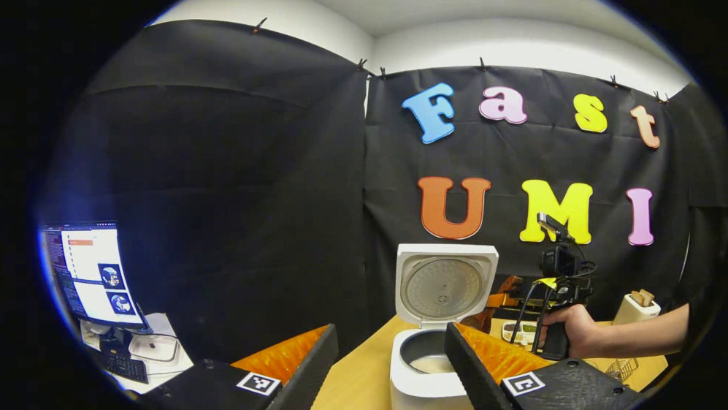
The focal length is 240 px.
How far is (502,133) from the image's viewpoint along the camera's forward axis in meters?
0.809

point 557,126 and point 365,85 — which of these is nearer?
point 557,126

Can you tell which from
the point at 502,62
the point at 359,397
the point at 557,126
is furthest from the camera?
the point at 502,62

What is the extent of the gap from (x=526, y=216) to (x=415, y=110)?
724 mm

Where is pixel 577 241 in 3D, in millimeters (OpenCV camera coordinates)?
(841, 142, 624)

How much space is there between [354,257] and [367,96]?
0.920 metres

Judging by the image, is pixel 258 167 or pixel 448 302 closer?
pixel 448 302

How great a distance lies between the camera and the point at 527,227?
2.452 feet

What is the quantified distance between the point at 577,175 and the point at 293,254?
3.894ft

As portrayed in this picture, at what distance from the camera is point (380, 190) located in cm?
105.5

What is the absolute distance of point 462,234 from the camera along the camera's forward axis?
88.5 cm

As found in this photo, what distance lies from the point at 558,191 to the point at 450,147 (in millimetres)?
509

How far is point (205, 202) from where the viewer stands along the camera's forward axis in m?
0.600

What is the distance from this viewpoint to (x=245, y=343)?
63.6 cm

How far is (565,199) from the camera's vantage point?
0.668m

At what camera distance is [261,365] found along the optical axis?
0.078 m

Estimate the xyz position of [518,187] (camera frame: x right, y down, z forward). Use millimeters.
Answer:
(604, -95, 778)

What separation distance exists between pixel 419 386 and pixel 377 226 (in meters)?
0.845

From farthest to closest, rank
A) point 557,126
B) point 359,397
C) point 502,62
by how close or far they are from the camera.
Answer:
1. point 502,62
2. point 557,126
3. point 359,397

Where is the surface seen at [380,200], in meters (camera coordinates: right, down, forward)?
(0.072, -0.023, 1.053)

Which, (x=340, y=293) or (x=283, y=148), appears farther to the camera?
(x=340, y=293)

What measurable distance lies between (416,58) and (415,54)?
52 mm

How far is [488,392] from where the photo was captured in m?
0.053
